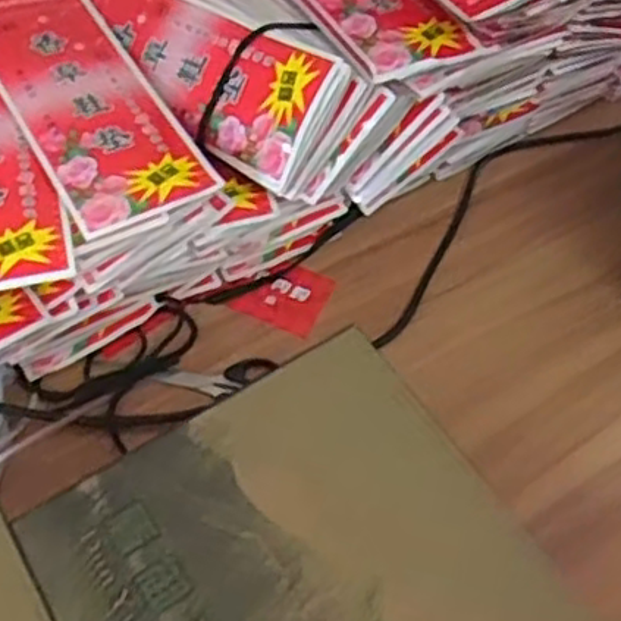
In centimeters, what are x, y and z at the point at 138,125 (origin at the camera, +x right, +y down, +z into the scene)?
(-14.3, -15.5, 73.3)

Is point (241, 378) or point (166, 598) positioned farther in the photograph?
point (241, 378)

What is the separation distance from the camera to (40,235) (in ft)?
2.20

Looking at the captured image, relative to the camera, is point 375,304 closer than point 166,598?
No

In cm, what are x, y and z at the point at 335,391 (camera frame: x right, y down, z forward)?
(1.6, 5.0, 59.5)

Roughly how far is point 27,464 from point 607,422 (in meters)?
0.47

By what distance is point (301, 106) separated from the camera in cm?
72.4

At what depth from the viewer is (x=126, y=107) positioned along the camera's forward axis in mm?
740

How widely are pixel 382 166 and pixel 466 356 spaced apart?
186 mm

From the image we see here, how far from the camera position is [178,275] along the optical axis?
2.503ft

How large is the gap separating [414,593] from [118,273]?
13.14 inches

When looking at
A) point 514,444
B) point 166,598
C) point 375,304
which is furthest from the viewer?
point 375,304

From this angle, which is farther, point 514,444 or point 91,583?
point 514,444

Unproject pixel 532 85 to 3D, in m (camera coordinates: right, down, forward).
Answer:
(0.219, -0.224, 0.869)

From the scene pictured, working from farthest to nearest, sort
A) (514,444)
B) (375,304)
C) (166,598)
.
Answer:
(375,304) → (514,444) → (166,598)

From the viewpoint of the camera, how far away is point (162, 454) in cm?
57.2

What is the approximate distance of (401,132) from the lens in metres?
0.79

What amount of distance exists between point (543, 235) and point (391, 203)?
15.4 centimetres

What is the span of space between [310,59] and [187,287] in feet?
0.74

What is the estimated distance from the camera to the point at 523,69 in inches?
33.10

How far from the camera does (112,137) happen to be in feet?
2.35

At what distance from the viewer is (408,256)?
848mm

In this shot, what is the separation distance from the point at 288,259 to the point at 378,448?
0.940 feet
